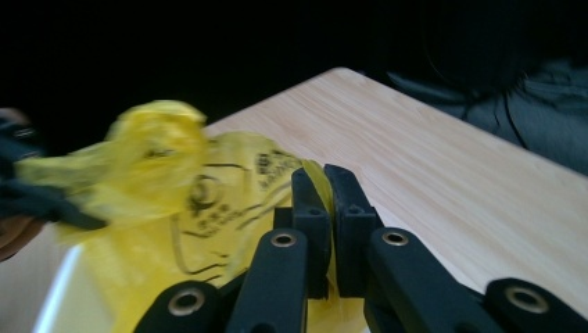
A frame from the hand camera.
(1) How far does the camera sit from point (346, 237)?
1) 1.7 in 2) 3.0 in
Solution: 2
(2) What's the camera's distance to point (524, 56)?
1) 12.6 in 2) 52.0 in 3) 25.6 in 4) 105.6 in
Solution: 2
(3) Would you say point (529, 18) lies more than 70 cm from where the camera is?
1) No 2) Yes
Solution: 2
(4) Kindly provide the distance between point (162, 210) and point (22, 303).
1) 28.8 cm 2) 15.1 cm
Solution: 1
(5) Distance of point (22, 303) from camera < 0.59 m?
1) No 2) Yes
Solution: 2
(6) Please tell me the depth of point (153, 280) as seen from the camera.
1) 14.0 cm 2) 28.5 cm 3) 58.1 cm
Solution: 1
